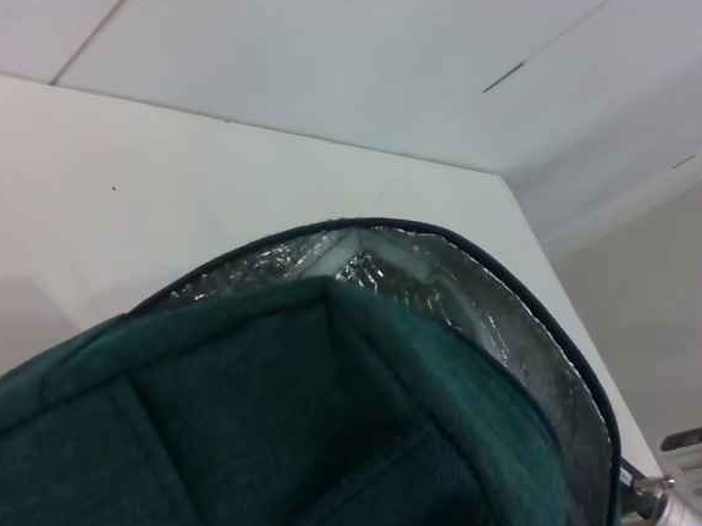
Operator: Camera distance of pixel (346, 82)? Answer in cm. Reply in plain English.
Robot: Along the camera's viewing axis, pixel (346, 82) is 55.4 cm out.
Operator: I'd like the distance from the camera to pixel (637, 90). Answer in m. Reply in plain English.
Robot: Pixel (637, 90) appears at a camera distance of 0.834 m.
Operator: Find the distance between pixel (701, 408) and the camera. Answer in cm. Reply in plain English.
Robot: Pixel (701, 408) lies at roughly 132.5 cm from the camera.
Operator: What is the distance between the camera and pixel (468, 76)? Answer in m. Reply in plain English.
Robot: Pixel (468, 76) lies at roughly 0.633 m from the camera.
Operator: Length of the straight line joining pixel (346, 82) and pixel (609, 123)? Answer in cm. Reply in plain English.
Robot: Measured point to point, pixel (346, 82) and pixel (609, 123) are 46.5 cm apart.
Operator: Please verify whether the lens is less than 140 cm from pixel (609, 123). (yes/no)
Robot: Yes.
